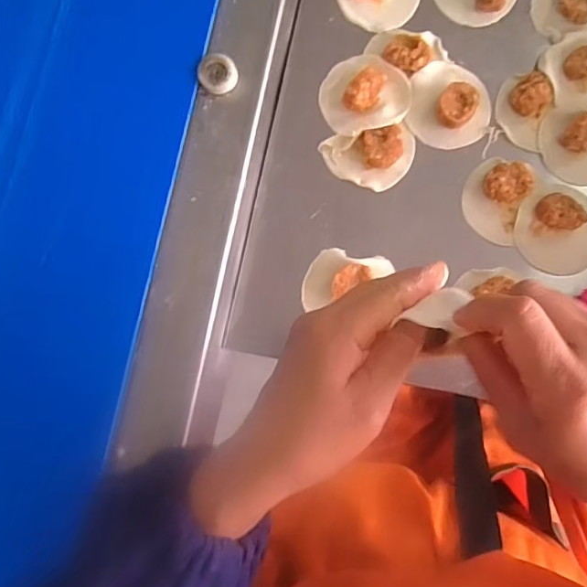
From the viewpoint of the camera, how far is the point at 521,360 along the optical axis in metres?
0.214

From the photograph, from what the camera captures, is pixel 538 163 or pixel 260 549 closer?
pixel 260 549

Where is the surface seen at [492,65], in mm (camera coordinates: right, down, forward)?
(194, -223, 478)

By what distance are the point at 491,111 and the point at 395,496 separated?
0.356 meters

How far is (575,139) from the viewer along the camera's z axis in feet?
1.447

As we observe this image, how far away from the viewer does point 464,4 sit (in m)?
0.480

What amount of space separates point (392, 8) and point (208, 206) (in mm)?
264

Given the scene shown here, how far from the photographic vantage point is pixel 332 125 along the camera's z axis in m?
0.481

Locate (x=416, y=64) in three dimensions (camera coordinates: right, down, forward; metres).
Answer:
(0.114, -0.211, 0.460)

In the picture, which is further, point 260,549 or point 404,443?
point 404,443

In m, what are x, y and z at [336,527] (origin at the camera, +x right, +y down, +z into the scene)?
(0.036, 0.178, 0.411)

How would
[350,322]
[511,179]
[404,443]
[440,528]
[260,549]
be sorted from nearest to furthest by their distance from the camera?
[350,322], [260,549], [440,528], [511,179], [404,443]

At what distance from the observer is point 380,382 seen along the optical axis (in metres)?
0.249

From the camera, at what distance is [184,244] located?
0.439m

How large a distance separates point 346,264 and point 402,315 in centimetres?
19.0

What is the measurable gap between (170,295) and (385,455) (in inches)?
10.09

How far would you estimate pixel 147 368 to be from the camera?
1.396 feet

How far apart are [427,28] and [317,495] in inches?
17.25

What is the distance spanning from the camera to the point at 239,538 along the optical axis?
0.271 metres

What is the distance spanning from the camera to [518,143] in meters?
0.466

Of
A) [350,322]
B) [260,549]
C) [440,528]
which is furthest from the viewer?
[440,528]

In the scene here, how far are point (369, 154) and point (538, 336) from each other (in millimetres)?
289

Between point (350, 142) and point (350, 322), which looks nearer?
point (350, 322)
